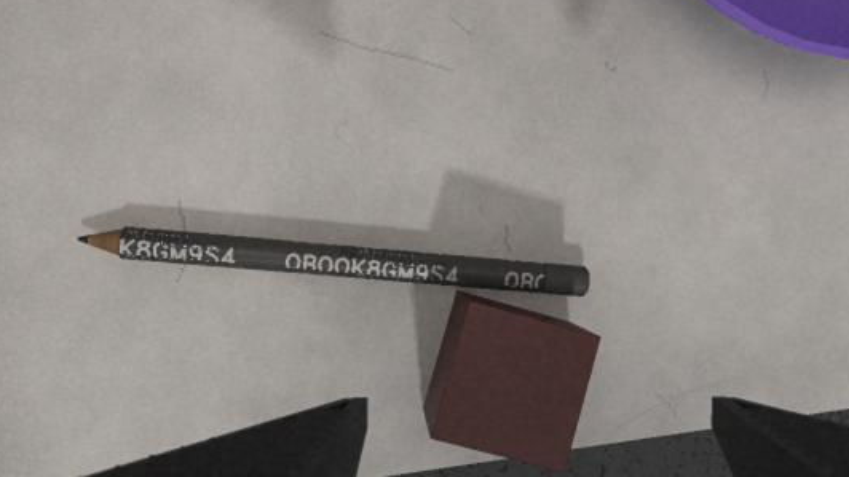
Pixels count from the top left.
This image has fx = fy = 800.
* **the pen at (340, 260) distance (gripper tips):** 0.09 m
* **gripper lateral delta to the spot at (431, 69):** left by 0.03 m
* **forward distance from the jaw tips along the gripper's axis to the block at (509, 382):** 0.05 m
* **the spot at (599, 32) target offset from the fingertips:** right by 0.02 m; up by 0.08 m; forward by 0.11 m
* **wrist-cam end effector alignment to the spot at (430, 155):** left by 0.03 m; up by 0.04 m
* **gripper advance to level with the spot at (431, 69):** 0.10 m
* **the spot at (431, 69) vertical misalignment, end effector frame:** up by 0.07 m
